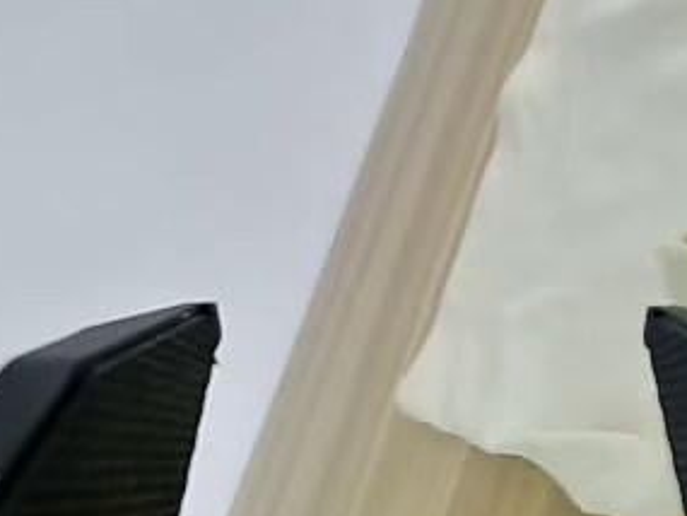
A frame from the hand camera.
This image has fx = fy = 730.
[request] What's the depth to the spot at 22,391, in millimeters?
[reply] Along the camera's viewing axis, the spot at 22,391 is 70 mm out.
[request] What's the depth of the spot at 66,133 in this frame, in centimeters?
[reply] The spot at 66,133 has a depth from the camera of 60.0 cm.
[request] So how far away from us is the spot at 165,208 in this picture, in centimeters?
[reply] Along the camera's viewing axis, the spot at 165,208 is 61.4 cm out.
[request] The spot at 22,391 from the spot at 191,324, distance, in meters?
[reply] The actual distance between the spot at 22,391 and the spot at 191,324 is close to 0.026 m.
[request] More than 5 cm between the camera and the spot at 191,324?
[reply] yes
